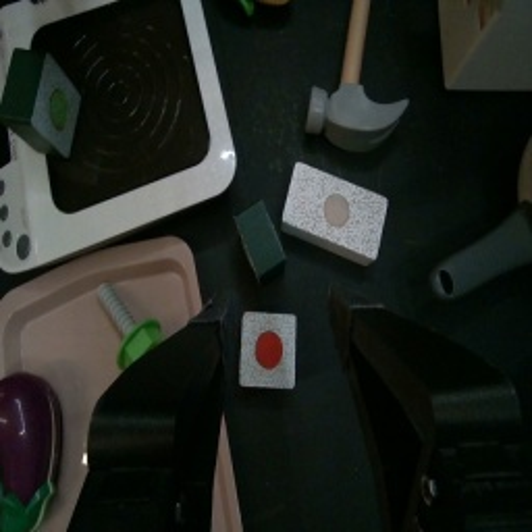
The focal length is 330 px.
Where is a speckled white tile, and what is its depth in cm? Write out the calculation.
Position in the image: (343, 219)
Endpoints: (287, 195), (381, 234)
Span in pixels = sqrt((381 - 287)^2 + (234 - 195)^2) = 102 px
Physical span: about 6.5 cm
Depth = focal length * physical span / span in pixels = 330 * 6.5 / 102 = 21.0 cm
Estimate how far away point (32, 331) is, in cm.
21.6
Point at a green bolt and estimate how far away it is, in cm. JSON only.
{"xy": [138, 339], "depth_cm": 19.5}
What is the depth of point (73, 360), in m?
0.21
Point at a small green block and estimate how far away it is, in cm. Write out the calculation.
Position in the image: (260, 242)
Endpoints: (246, 248), (276, 235)
Span in pixels = sqrt((276 - 246)^2 + (248 - 235)^2) = 33 px
Physical span: about 2.0 cm
Depth = focal length * physical span / span in pixels = 330 * 2.0 / 33 = 20.0 cm
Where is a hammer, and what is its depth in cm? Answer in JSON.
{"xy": [354, 123], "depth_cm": 22.2}
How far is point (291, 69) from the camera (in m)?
0.25
